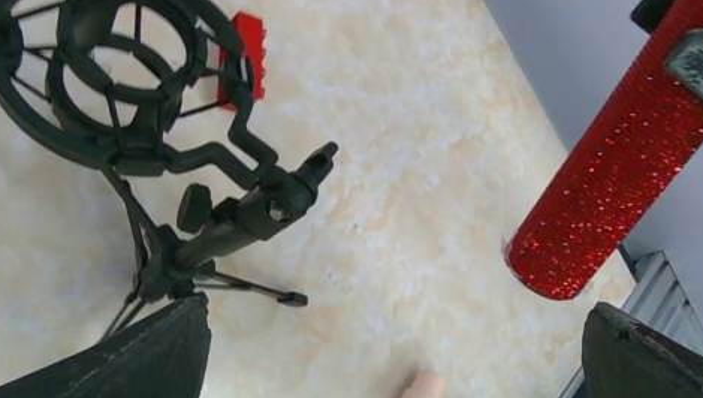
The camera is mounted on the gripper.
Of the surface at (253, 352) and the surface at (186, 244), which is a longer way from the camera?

the surface at (253, 352)

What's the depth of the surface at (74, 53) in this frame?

23 centimetres

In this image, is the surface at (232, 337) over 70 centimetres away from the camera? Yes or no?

no

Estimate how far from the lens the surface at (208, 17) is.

27 centimetres

